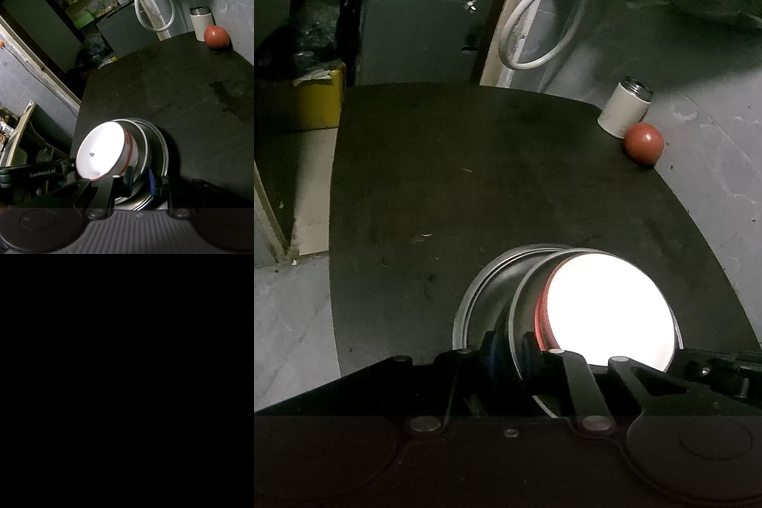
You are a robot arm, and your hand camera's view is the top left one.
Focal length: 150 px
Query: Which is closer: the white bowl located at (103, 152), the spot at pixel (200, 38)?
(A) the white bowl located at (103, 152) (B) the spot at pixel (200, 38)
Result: A
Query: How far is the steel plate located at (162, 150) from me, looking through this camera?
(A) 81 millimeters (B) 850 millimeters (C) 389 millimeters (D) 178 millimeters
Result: D
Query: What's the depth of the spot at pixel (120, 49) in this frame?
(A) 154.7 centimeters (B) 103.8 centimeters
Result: B
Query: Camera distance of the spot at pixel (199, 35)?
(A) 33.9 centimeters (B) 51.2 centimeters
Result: A
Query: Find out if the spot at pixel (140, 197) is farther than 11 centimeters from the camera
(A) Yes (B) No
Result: A
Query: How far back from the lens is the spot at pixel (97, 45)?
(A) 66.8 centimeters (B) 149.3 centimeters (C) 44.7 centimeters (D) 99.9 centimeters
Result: B
